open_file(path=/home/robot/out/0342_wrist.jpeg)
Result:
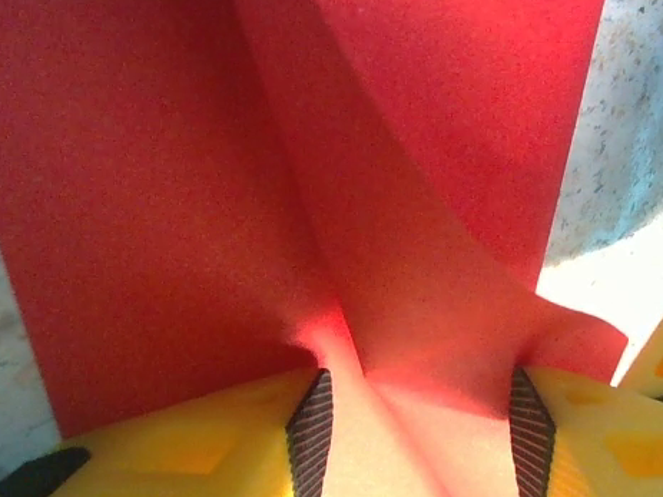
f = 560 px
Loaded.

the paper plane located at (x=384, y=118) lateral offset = left 0.5 cm
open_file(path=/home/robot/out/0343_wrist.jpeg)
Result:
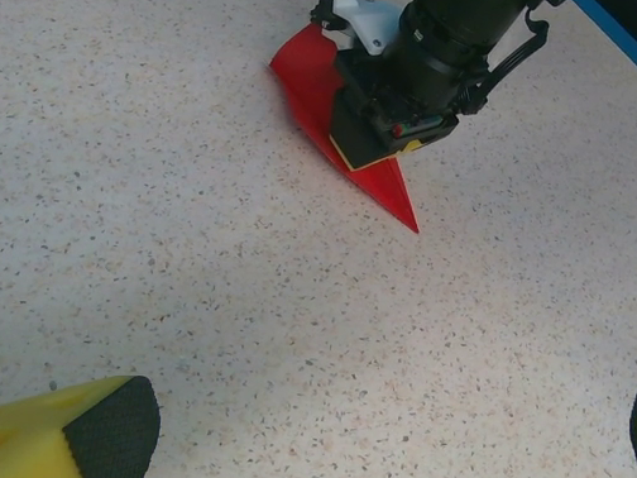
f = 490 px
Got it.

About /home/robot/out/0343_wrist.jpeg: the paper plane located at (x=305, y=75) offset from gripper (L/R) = left 7.4 cm
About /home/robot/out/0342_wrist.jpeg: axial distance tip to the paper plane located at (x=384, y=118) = 0.7 cm
